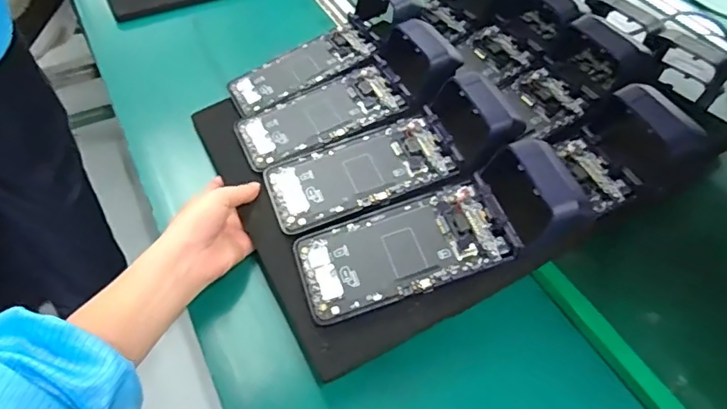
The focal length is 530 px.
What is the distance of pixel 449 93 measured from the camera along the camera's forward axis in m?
0.486

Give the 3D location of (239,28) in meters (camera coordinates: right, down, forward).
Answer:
(-0.177, -0.252, 0.761)

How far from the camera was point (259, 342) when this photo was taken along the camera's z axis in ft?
1.501

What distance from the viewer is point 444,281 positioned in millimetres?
405

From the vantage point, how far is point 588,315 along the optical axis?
436 millimetres

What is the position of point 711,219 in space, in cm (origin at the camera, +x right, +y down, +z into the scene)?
(32.6, 1.4, 49.8)

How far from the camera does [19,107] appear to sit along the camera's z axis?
825 mm

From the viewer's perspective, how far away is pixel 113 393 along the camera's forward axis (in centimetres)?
34.7

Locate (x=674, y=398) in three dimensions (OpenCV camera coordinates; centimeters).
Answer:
(23.0, 14.3, 39.3)

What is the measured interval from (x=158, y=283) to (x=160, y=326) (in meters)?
0.033

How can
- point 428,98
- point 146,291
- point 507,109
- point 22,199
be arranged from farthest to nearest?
point 22,199 > point 428,98 > point 507,109 > point 146,291

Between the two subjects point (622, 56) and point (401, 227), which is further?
point (622, 56)

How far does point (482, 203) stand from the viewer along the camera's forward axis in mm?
432

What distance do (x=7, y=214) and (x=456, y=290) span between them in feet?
2.839

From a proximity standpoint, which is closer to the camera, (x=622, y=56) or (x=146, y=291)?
(x=146, y=291)

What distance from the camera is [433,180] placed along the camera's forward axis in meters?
0.457

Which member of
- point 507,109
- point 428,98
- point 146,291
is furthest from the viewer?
point 428,98

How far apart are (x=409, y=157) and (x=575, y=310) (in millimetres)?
189

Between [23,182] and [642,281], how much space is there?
3.036ft

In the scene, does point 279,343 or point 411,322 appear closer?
point 411,322

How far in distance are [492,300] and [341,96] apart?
0.246 metres

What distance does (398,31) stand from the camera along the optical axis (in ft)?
1.729

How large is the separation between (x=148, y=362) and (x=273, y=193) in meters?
0.583
